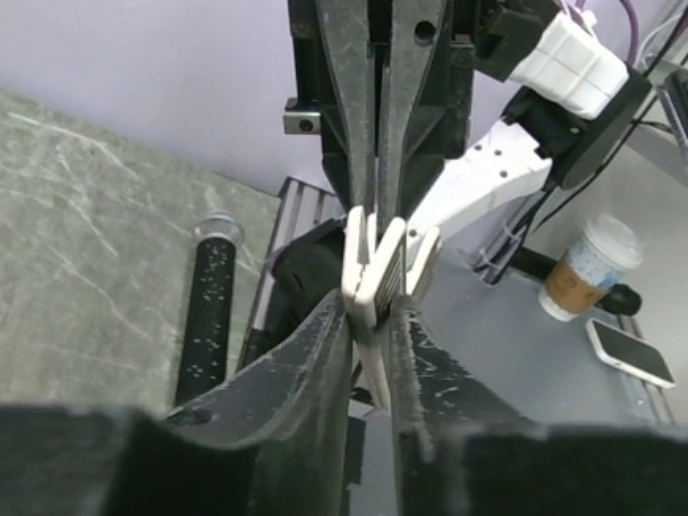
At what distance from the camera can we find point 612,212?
0.899m

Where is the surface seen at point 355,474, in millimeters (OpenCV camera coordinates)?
(11, 186, 542)

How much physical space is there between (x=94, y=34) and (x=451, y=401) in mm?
746

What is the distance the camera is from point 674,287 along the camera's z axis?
98.3cm

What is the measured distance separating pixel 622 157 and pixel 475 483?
2.992 ft

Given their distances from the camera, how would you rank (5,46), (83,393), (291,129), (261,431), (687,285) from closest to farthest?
(261,431) < (291,129) < (83,393) < (5,46) < (687,285)

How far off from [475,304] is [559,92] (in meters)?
0.385

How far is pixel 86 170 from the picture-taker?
0.681m

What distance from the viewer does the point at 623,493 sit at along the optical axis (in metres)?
0.031

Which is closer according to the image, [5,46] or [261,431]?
[261,431]

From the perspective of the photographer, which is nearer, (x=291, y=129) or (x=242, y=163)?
(x=291, y=129)

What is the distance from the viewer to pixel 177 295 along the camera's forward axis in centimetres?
61.0

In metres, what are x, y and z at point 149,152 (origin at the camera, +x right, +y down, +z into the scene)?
(-0.229, -0.125, 0.748)

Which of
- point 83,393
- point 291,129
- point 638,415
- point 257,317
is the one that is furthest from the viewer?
point 638,415

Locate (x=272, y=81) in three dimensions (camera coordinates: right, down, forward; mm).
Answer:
(-83, -209, 733)

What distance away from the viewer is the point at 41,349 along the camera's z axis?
514mm

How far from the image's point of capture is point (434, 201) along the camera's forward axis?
527 mm

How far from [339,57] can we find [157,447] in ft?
0.596

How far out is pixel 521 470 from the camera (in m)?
0.032

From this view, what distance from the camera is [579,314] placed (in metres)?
0.847

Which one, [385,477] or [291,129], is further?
[385,477]

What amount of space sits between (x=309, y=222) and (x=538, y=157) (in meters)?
0.328

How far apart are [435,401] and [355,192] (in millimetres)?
123
